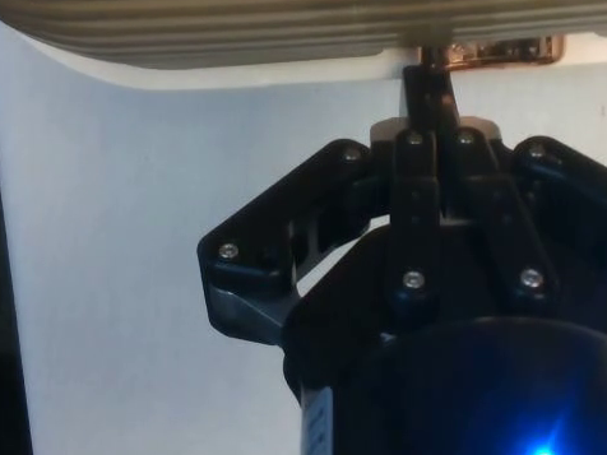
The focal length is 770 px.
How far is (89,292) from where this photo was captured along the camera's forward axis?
0.491 metres

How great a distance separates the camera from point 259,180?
1.443 ft

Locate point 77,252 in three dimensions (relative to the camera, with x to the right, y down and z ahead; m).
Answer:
(-0.139, 0.016, 0.480)

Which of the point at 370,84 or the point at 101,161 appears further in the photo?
the point at 101,161

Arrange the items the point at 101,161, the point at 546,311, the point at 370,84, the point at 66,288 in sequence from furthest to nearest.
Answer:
the point at 66,288
the point at 101,161
the point at 370,84
the point at 546,311

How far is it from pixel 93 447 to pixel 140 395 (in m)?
0.063

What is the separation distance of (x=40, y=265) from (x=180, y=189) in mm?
111

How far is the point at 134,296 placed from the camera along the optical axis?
488 mm

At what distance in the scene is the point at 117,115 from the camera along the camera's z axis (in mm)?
435

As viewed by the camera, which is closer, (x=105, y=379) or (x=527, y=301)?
(x=527, y=301)

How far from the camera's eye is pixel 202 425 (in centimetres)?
52.7

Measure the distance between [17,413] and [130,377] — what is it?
115.2 centimetres

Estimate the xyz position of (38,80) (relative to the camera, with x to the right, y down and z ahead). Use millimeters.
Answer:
(-147, -81, 434)

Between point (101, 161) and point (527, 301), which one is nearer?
point (527, 301)

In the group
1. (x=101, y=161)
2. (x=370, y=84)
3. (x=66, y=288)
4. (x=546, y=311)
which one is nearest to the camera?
(x=546, y=311)

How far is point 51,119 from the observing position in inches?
17.44

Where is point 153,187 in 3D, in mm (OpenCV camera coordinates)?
(-87, -23, 452)

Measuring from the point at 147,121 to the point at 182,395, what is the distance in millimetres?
190

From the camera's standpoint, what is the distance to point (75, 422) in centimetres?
54.2

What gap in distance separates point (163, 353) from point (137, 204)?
4.17 inches

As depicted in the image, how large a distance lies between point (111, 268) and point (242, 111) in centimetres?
13.6

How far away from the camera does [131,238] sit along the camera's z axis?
1.540ft

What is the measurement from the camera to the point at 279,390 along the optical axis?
1.657 ft
